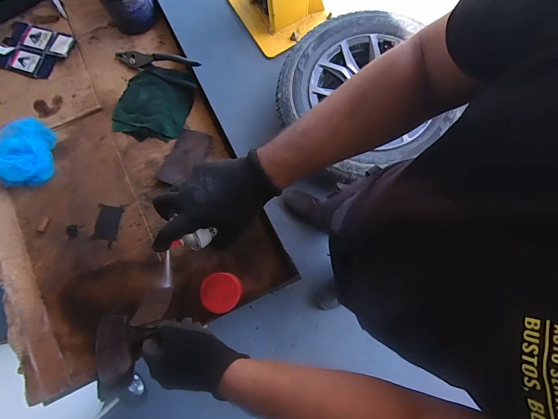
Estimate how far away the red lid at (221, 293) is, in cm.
55.1
